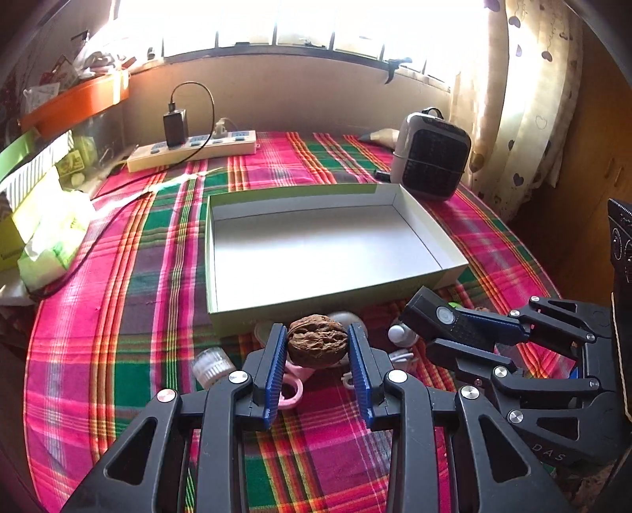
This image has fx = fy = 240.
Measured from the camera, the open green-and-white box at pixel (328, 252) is 24 cm away.
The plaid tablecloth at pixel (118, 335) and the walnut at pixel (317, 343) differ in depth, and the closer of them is the walnut.
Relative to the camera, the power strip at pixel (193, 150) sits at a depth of 35 cm.
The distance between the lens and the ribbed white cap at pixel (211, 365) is 13 cm.
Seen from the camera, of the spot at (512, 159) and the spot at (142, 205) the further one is the spot at (512, 159).
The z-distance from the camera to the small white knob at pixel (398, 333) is 18 cm.
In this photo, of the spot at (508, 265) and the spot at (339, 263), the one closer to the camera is the spot at (339, 263).
